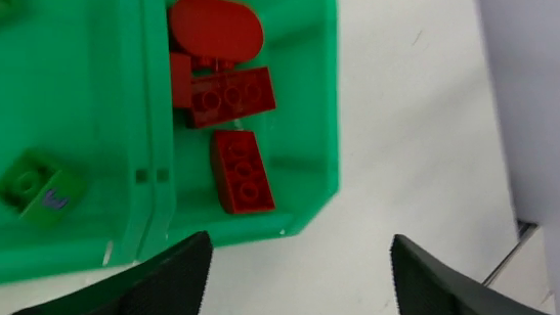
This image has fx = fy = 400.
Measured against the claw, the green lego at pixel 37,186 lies left.
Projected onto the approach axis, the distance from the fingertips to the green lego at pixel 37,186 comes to five centimetres.
